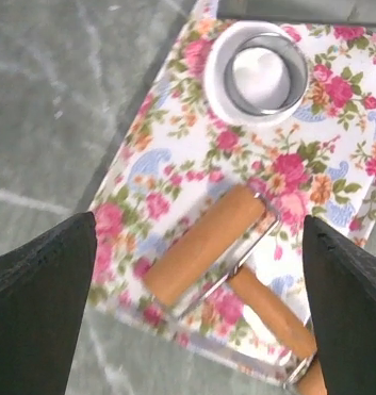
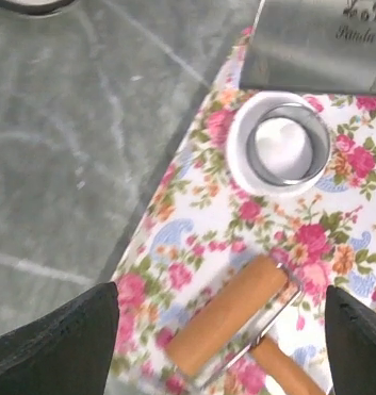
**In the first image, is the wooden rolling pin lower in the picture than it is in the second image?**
no

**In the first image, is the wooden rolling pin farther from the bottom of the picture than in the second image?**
yes

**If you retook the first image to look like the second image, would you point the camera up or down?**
up

